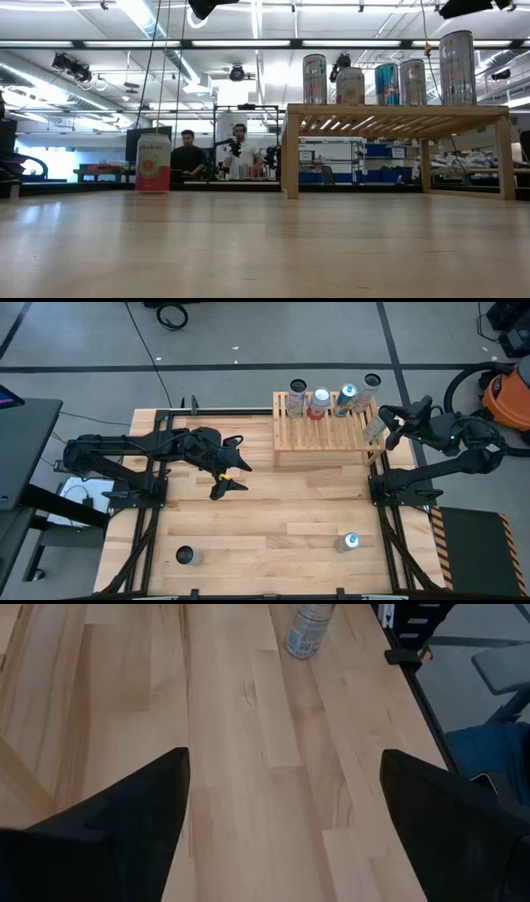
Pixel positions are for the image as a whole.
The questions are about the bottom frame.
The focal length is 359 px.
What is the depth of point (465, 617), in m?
2.208
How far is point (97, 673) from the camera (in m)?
0.460
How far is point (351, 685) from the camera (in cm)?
52.8
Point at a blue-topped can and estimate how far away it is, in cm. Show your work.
Location: (317, 606)
Endpoints: (296, 604), (333, 614)
Apparent size = sqrt((333 - 296)^2 + (614 - 604)^2) = 38 px
Physical size: about 5.0 cm
Depth = focal length * physical size / apparent size = 359 * 5.0 / 38 = 47.2 cm
